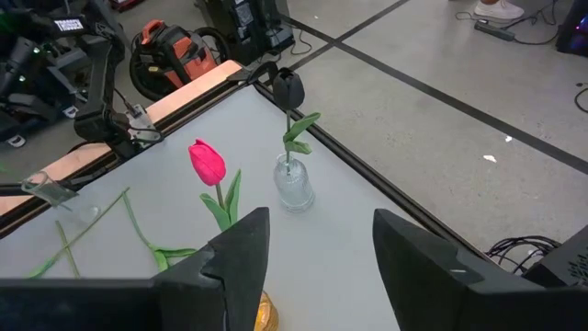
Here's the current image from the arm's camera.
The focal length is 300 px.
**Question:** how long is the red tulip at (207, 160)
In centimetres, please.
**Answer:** Probably 4.6 centimetres.

